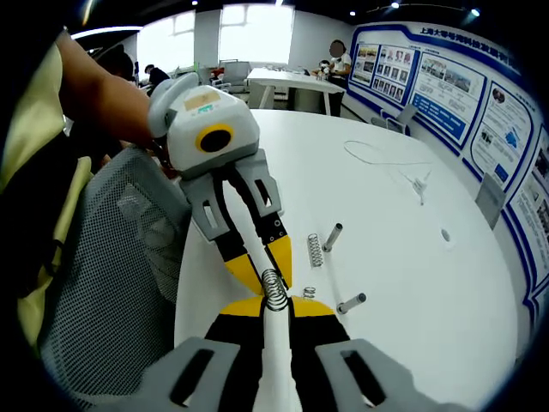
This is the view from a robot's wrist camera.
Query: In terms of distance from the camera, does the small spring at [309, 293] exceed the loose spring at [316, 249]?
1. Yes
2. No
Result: 2
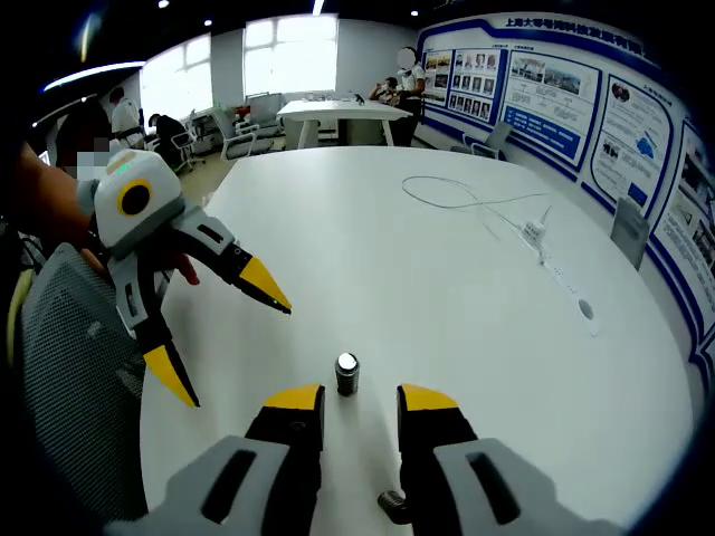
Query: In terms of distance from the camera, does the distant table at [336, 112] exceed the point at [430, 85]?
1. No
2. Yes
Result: 1
